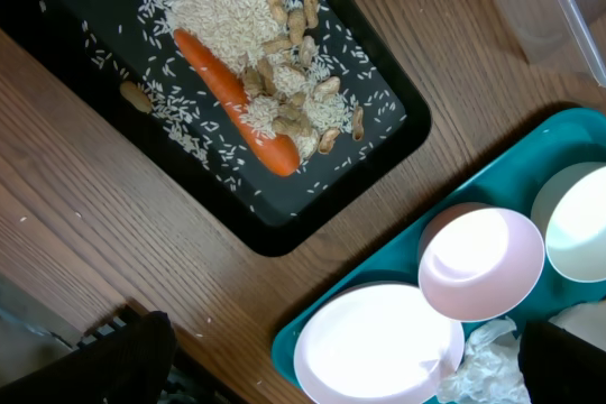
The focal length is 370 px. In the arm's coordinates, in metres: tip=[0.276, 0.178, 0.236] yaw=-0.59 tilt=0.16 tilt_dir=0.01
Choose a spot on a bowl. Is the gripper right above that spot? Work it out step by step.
Bowl: pixel (599, 209)
Where the gripper would land: (310, 144)
Error right in the picture ≈ 0.293 m
Error up in the picture ≈ -0.069 m
Picture right, in the arm's axes = (cos(yaw), sin(yaw)) = (cos(-0.59), sin(-0.59)) = (0.831, -0.556)
Picture up, in the arm's axes = (-sin(yaw), cos(yaw)) = (0.556, 0.831)
Move = error right × picture right + error up × picture up = 0.293 × (0.831, -0.556) + (-0.069) × (0.556, 0.831) = (0.205, -0.220) m
New position = tip + move = (0.276, 0.178) + (0.205, -0.220) = (0.481, -0.042) m
Length of the move = √(0.205² + (-0.220)²) = 0.301 m
Lined up (within 0.02 m)? 0.301 ≥ 0.02, so no
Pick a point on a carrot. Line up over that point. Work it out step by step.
Carrot: pixel (277, 155)
Where the gripper would land: (310, 144)
Error right in the picture ≈ -0.027 m
Error up in the picture ≈ -0.004 m
Picture right, in the arm's axes = (cos(yaw), sin(yaw)) = (cos(-0.59), sin(-0.59)) = (0.831, -0.556)
Picture up, in the arm's axes = (-sin(yaw), cos(yaw)) = (0.556, 0.831)
Move = error right × picture right + error up × picture up = -0.027 × (0.831, -0.556) + (-0.004) × (0.556, 0.831) = (-0.025, 0.012) m
New position = tip + move = (0.276, 0.178) + (-0.025, 0.012) = (0.251, 0.190) m
Length of the move = √((-0.025)² + 0.012²) = 0.028 m
Lined up before moving (within 0.02 m)? 0.028 ≥ 0.02, so no
